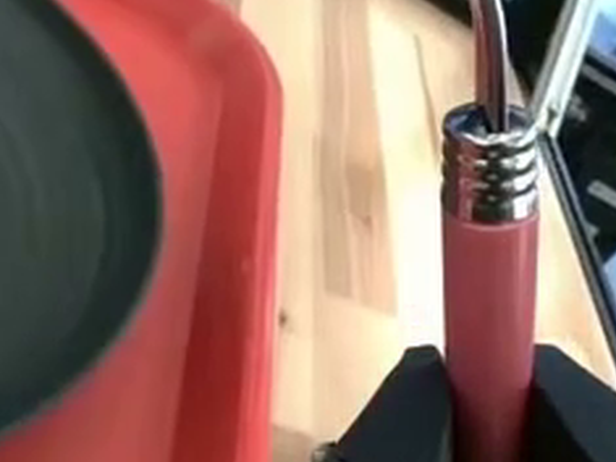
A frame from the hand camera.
Operator: depth of the spot at (606,405)
In cm, please.
Robot: The depth is 8.4 cm.
Operator: So which is further, the spot at (543,19) or the spot at (347,261)?
Robot: It's the spot at (543,19).
Operator: In this picture, how far from the camera is the spot at (397,347)? In cm, please.
Robot: It's roughly 34.9 cm from the lens.
Operator: Who's farther from the camera here, the spot at (179,232) or the spot at (32,347)?
Robot: I'd go with the spot at (179,232).
Operator: I want to know how far the spot at (22,17) is from the camera. In cm, please.
Robot: 30.9 cm from the camera.
